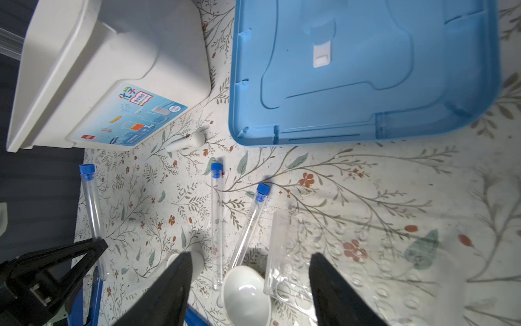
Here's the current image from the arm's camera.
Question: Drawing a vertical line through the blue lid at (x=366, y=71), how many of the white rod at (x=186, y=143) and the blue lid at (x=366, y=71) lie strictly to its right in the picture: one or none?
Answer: none

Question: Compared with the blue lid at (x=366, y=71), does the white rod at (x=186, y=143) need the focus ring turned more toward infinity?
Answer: yes

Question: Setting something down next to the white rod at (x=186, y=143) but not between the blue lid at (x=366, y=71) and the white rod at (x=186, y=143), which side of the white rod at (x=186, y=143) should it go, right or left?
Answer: left

